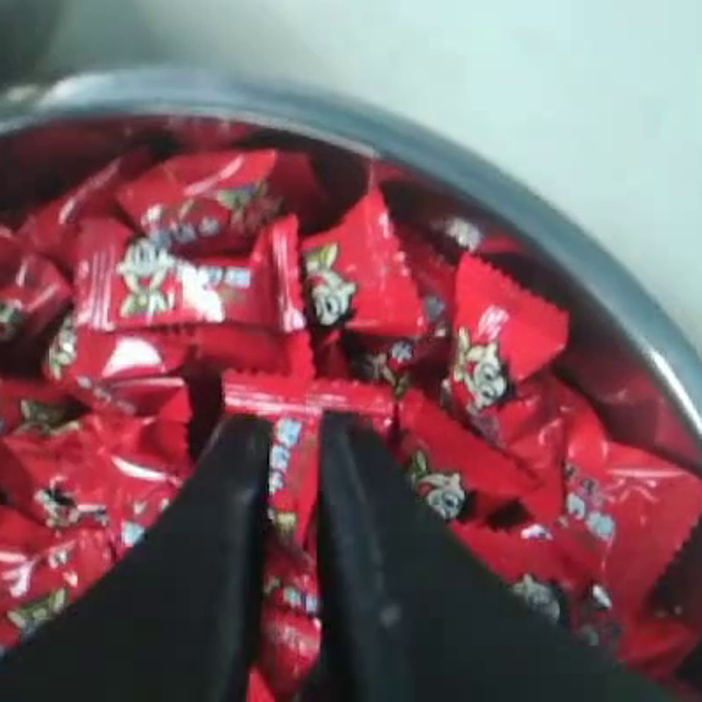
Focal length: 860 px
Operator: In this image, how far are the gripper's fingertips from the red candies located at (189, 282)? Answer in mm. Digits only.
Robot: 50
